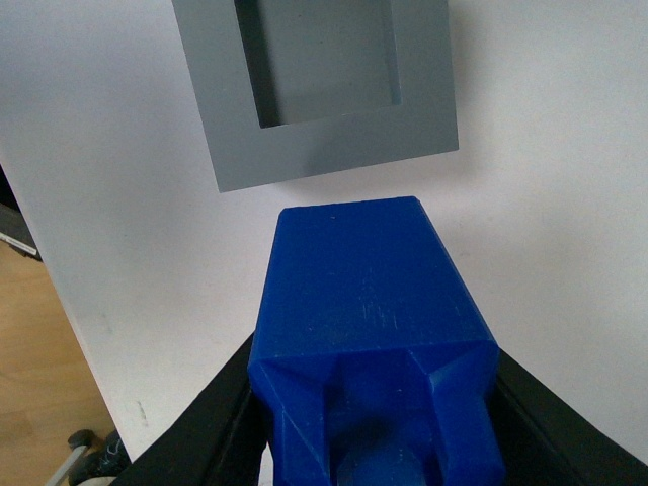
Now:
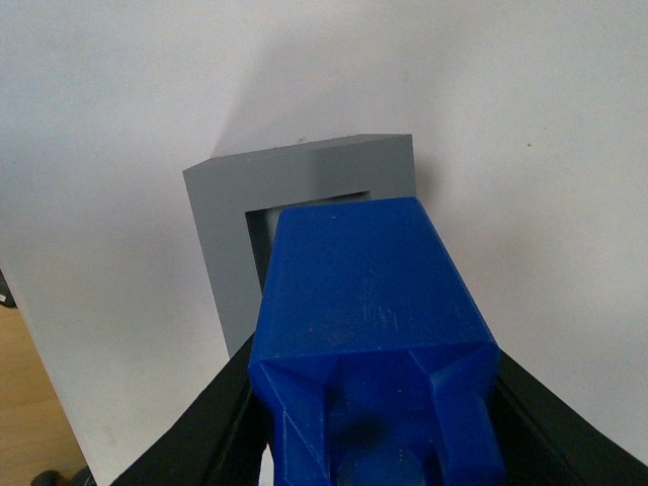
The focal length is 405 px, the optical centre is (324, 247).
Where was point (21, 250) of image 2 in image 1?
[5, 99]
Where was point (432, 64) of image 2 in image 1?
out of view
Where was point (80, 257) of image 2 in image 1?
[68, 110]
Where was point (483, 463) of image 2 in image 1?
on the gripper
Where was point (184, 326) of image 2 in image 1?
[182, 196]
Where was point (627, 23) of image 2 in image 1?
out of view
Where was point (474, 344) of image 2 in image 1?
on the gripper
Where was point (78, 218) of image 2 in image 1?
[64, 63]
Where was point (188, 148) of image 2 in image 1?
out of view
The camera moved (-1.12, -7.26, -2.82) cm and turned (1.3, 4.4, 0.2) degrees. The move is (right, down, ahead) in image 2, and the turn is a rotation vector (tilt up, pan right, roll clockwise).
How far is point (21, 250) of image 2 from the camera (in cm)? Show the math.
In image 1: (5, 99)
Lens distortion: small
Without the rotation = (5, 99) rotated by (-1.3, -4.4, -0.2) degrees = (-46, 101)
Disparity in y = 101 - 250 = -149 px
Pixels from centre = 101 - 247 = -146 px
Depth = (focal length * move down - pixels from centre * move ahead) / disparity = (405 * (-7.26) - (-146) * (-2.82)) / (-149) = (-2940.3 - 411.72) / (-149) = -3352.02 / (-149) = 22.5 cm
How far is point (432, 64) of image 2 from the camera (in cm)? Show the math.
In image 1: out of view, so can't triangulate
Estimated depth: about 23.3 cm
